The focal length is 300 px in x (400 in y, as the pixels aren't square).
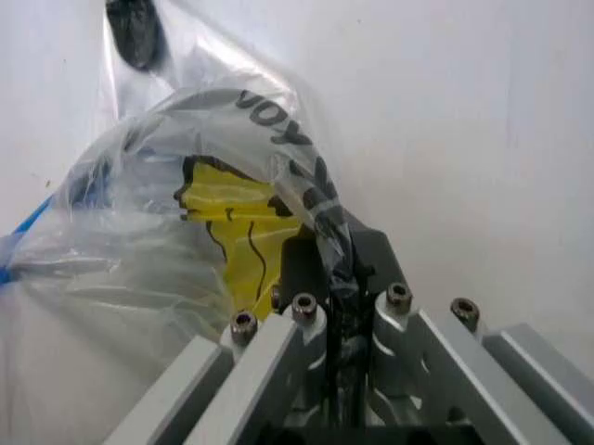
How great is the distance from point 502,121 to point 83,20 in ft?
1.645

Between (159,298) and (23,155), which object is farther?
(23,155)

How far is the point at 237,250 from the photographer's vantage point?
0.476ft

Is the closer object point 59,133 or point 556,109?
point 556,109

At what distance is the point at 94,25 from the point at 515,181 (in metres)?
0.525

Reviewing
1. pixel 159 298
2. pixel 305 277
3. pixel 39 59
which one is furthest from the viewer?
pixel 39 59

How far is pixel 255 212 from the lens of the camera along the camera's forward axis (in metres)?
0.135

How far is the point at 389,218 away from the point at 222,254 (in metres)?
0.279

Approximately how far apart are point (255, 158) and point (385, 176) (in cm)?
27.4

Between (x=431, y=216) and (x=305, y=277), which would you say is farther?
(x=431, y=216)

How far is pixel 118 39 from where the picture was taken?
13.08 inches

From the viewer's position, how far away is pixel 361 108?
34.7 cm

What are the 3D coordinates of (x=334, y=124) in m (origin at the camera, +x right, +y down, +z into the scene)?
(0.047, -0.090, 0.357)

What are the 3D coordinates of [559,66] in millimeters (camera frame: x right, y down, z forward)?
(272, -123, 306)

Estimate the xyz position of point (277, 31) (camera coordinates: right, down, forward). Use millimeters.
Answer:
(-19, -163, 335)

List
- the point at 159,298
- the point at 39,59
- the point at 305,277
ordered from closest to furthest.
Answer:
the point at 305,277, the point at 159,298, the point at 39,59

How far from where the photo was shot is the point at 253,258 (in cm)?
14.1

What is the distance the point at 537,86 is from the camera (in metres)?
0.314

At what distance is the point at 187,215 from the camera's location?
0.157 meters

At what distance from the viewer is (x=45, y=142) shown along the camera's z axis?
0.427m

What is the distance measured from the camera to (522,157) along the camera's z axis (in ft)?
1.106

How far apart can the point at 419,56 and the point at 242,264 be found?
28.2 cm

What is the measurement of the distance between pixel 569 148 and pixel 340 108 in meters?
0.254
